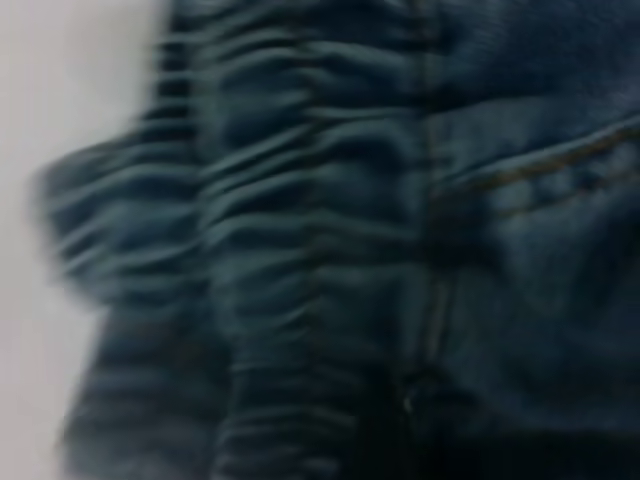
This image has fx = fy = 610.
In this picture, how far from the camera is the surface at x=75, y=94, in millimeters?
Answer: Around 173 millimeters.
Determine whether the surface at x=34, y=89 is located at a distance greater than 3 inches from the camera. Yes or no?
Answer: yes
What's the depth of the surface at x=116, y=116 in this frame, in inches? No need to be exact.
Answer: The camera is 7 inches from the surface at x=116, y=116.
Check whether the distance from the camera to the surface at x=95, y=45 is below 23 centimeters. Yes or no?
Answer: yes
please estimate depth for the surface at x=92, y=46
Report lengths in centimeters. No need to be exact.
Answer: About 17 centimeters.
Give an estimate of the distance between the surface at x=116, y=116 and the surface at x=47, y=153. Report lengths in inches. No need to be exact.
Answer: ~1 inch
